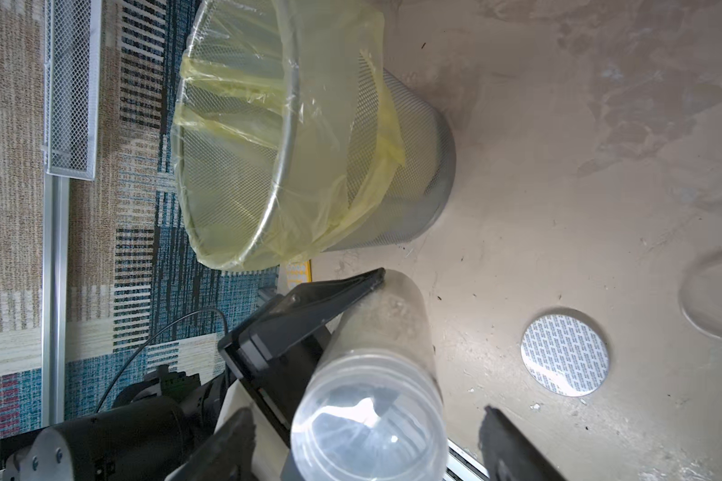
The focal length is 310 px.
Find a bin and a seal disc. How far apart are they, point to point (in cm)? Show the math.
Bin: pixel (409, 182), depth ≈ 35.7 cm
Seal disc: pixel (565, 352), depth ≈ 34.0 cm
Gap across the image ≈ 24.8 cm
Depth gap = 35.7 - 34.0 = 1.7 cm
Straight-line distance = sqrt(gap across the image^2 + depth gap^2) = sqrt(24.8^2 + 1.7^2) = 24.9 cm
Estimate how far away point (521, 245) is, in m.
0.37
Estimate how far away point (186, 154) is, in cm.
38.6
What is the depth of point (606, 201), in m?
0.32
